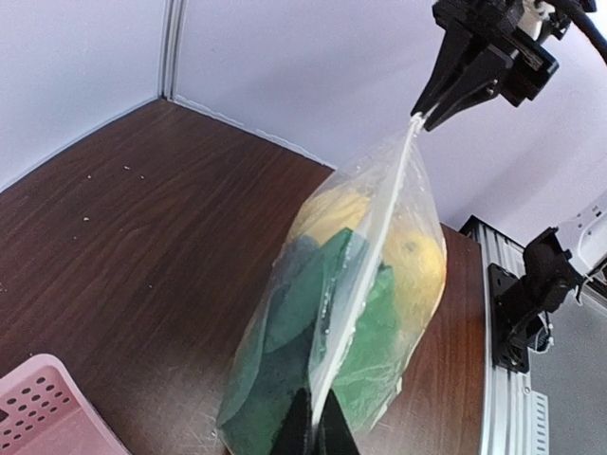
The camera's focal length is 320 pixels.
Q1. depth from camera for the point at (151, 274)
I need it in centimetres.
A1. 31.4 cm.

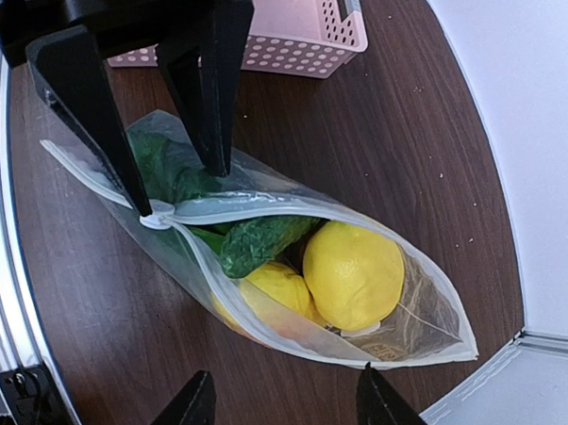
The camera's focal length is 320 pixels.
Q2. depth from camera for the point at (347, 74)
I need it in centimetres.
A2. 40.0 cm.

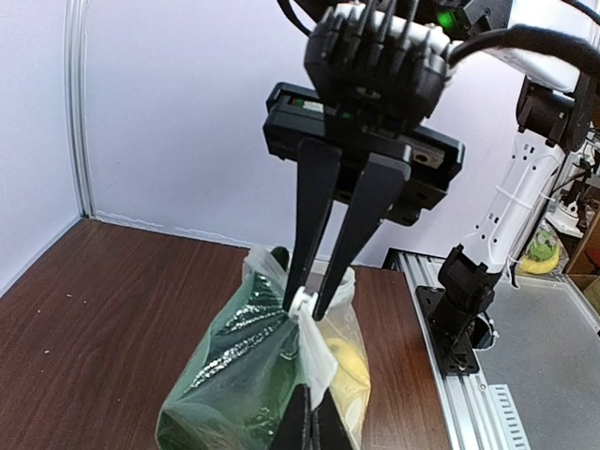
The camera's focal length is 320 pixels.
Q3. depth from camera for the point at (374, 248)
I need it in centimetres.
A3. 66.8 cm.

